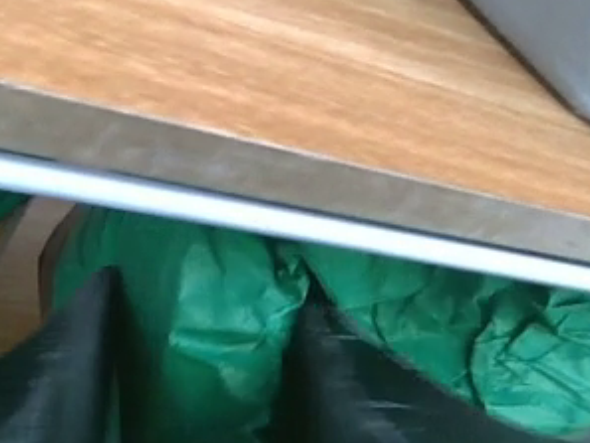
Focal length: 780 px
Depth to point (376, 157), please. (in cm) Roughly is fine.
The camera is 9 cm from point (376, 157).
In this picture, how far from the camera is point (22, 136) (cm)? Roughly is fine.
About 7 cm from the camera.
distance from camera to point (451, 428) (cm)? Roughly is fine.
Maybe 8 cm.
